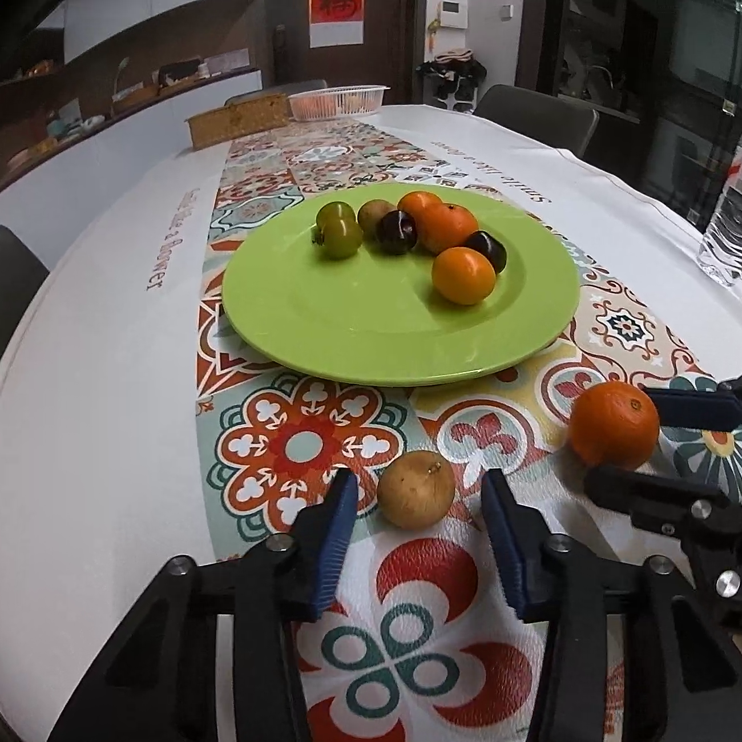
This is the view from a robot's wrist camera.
far object the large orange seen at [615, 426] vs the white basket seen at [338, 101]: The white basket
object width the small tan fruit seen at [416, 488]: 2.6 cm
front-most of the wicker box seen at [238, 120], the green plate seen at [321, 320]: The green plate
